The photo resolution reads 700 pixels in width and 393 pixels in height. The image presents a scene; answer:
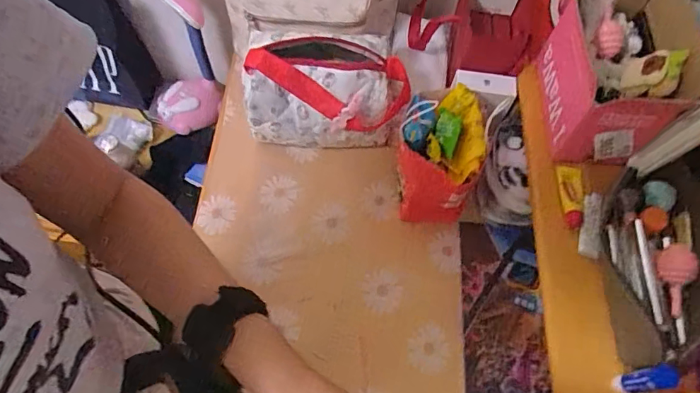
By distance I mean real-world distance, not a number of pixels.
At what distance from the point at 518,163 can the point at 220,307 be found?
17.16 inches

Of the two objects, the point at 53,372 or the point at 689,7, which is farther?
the point at 689,7

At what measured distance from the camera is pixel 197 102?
95.4 centimetres

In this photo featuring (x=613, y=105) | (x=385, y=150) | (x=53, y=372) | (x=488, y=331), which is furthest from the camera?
(x=385, y=150)

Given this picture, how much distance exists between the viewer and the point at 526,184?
60.8 centimetres

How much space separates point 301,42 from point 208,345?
42.6 cm

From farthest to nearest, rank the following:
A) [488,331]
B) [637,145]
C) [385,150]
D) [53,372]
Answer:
1. [385,150]
2. [488,331]
3. [637,145]
4. [53,372]

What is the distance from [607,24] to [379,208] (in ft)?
1.160

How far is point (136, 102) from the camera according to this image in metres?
1.008

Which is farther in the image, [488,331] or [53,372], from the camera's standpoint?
[488,331]

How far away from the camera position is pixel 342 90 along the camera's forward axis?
2.062ft

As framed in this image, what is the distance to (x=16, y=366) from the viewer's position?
23.4 cm

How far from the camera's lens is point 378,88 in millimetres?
629

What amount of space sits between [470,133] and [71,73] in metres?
0.420

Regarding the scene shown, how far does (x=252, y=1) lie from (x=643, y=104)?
0.496 meters

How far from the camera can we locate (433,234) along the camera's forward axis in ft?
2.184

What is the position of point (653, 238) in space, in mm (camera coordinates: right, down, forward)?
(325, 45, 515)

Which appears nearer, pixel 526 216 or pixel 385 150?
pixel 526 216

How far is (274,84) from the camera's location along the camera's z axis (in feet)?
2.062

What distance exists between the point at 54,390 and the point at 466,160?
1.464 feet

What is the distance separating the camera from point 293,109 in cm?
64.5

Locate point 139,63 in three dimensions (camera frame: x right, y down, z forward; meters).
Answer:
(-0.423, -0.266, 0.966)

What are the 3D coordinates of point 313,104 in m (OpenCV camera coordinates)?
(-0.048, -0.121, 0.636)
